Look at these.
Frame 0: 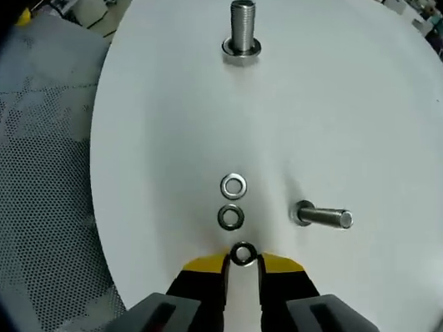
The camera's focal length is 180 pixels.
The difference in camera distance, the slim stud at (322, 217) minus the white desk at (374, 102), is -0.057 meters.
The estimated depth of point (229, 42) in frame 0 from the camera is 0.141 meters.
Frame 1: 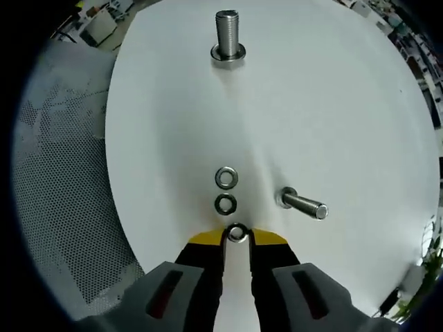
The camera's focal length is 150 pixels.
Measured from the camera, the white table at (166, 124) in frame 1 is 0.133 meters away.
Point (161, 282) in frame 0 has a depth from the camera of 0.120 meters.
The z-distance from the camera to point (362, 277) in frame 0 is 0.103 meters.
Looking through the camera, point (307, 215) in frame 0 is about 0.101 meters away.
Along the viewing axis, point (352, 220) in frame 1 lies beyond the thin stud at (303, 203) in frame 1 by 0.038 meters.
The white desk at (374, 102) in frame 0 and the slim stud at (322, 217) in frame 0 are 0.168 meters apart.
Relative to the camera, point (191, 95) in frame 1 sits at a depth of 0.134 meters.
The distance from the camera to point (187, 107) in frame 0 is 0.148 meters.
